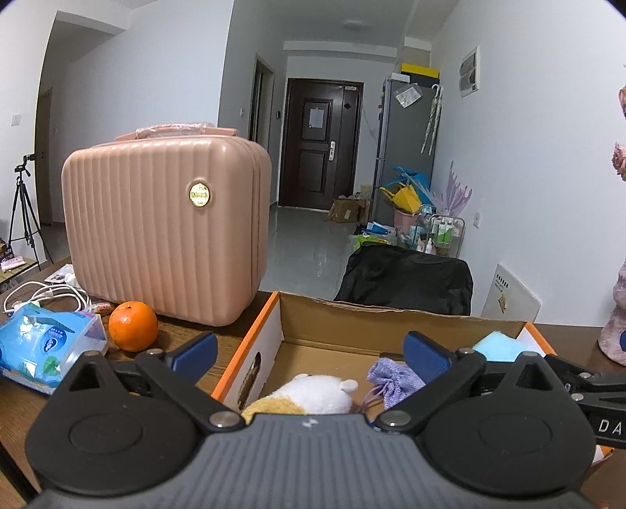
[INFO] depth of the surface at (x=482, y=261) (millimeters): 1421
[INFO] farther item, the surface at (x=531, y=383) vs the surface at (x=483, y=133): surface at (x=483, y=133)
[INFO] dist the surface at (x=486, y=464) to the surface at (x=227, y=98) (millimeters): 2895
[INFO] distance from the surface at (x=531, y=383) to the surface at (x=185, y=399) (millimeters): 112
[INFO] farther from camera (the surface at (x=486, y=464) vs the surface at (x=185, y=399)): surface at (x=185, y=399)
